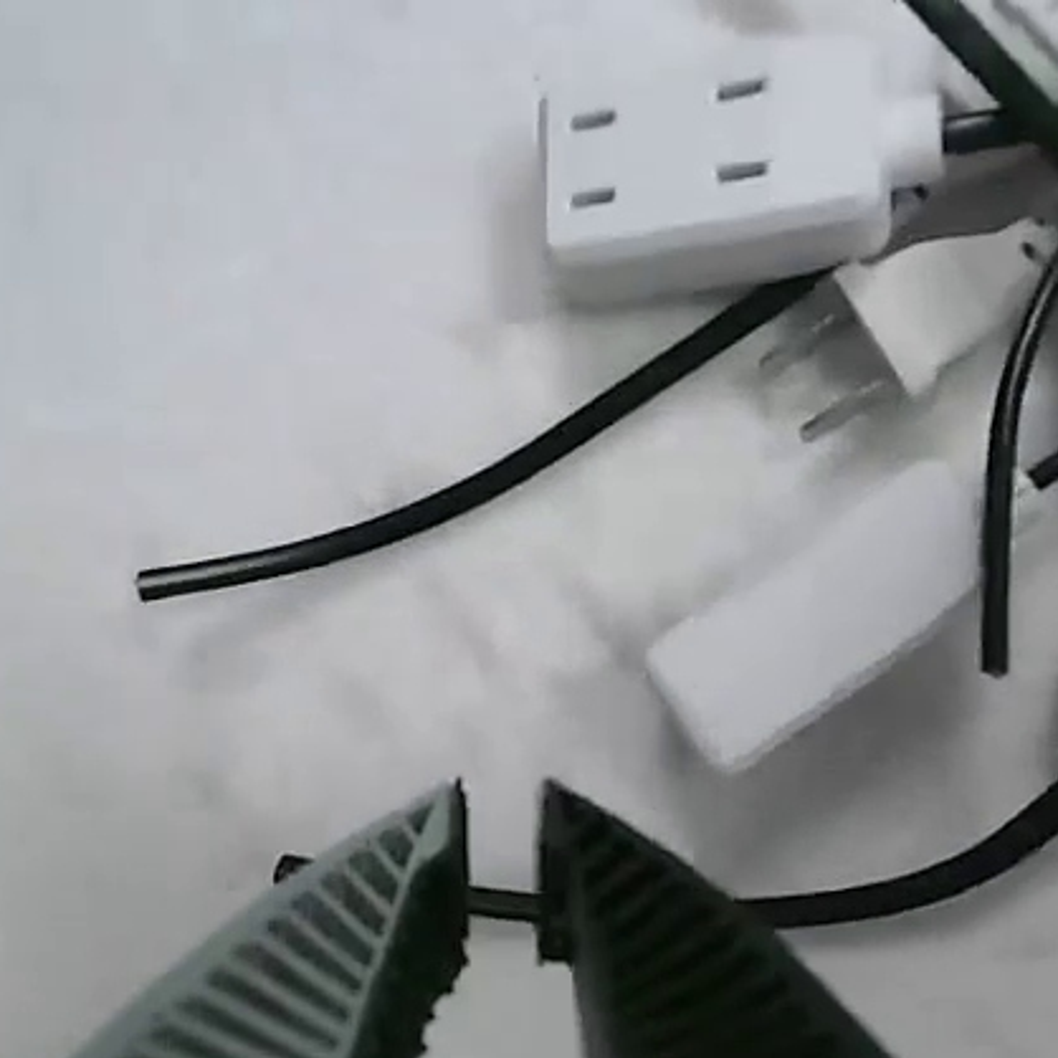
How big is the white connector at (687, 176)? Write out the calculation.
Physical span ≈ 5.6 cm
Opposite edges: (544, 203), (940, 131)
Span in the image = sqrt((940 - 544)^2 + (203 - 131)^2) = 402 px
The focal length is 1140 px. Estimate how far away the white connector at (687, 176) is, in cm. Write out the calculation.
Distance from the camera = focal length * physical span / span in the image = 1140 * 5.6 / 402 = 15.9 cm
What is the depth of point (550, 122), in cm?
17.3
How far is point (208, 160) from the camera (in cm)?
21.1
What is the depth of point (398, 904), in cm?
10.5
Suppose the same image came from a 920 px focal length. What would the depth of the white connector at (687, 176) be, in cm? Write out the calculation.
Distance from the camera = focal length * physical span / span in the image = 920 * 5.6 / 402 = 12.8 cm
